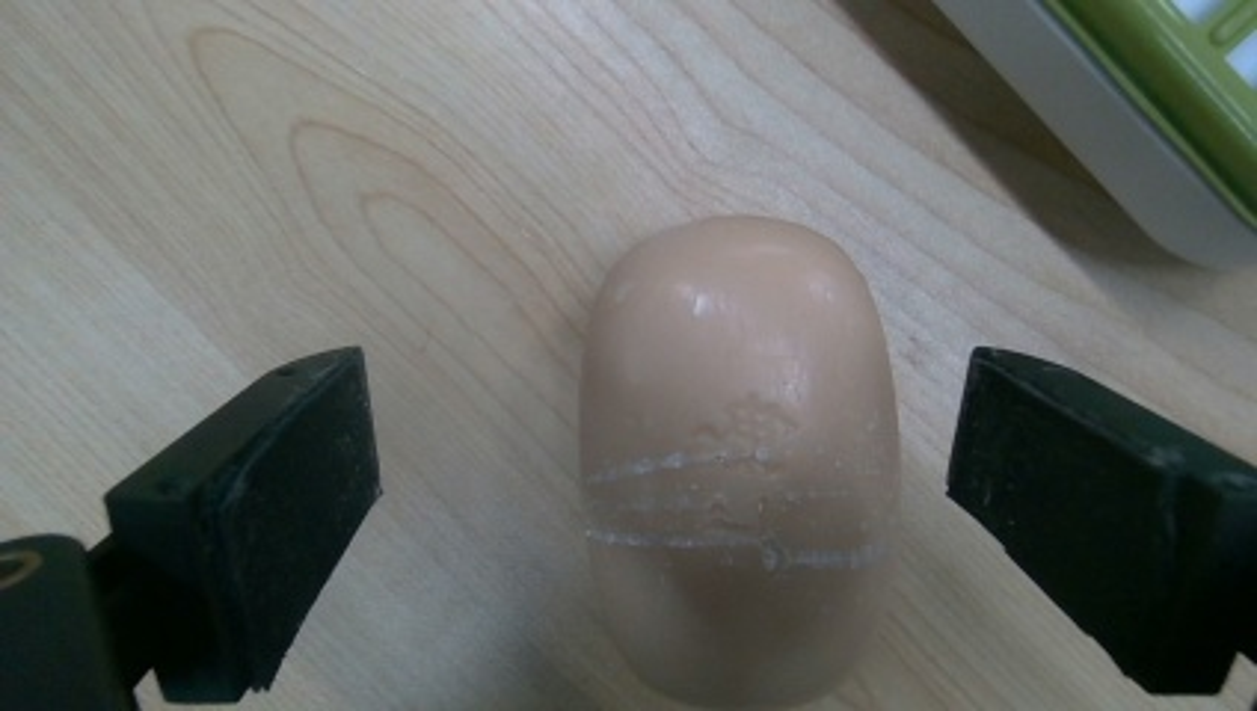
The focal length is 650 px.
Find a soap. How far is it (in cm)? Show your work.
Position in the image: (739, 422)
Edge pixels: (582, 462), (896, 462)
Size in pixels = 896 − 582 = 314 px
Physical size ≈ 5.4 cm
Distance = focal length × physical size ÷ size in pixels = 650 × 5.4 ÷ 314 = 11.2 cm
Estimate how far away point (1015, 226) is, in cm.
12.9
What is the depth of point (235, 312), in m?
0.14
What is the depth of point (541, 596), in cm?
13.6
